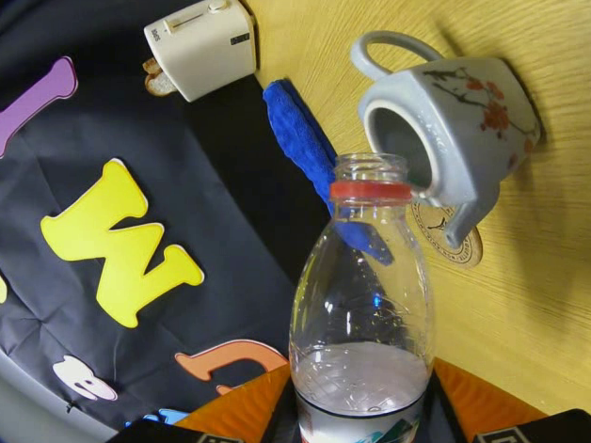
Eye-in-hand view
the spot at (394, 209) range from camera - 9.7 cm
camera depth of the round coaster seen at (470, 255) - 24.3 cm
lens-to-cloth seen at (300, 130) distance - 40.8 cm
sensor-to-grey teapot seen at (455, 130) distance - 8.5 cm
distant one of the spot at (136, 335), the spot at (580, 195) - The spot at (136, 335)
